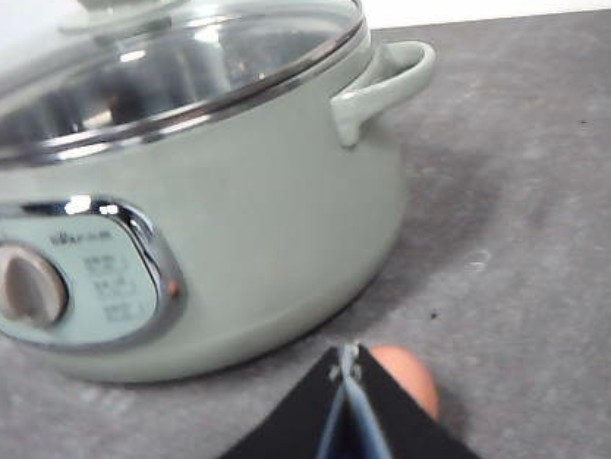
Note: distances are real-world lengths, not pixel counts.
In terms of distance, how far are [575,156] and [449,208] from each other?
101 mm

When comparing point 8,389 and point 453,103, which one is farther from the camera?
point 453,103

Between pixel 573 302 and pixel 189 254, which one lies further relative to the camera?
pixel 573 302

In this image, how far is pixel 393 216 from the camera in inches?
13.97

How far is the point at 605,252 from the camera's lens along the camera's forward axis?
349 millimetres

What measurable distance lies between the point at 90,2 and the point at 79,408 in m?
0.204

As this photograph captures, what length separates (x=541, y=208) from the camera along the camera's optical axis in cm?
40.1

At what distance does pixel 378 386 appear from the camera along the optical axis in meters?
0.109

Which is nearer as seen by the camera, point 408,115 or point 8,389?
point 8,389

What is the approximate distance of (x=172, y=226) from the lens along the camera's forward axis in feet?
0.909

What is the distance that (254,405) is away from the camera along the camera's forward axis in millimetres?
318

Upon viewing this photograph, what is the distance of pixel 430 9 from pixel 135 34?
0.546 m

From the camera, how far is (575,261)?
34.9cm

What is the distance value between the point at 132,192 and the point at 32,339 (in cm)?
9.1

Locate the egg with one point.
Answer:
(408, 380)

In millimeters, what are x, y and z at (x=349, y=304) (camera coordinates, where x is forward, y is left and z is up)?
(367, -25, -42)

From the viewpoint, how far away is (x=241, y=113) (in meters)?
0.273

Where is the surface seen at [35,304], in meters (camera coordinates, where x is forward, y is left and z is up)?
(0.288, 0.114, -0.032)
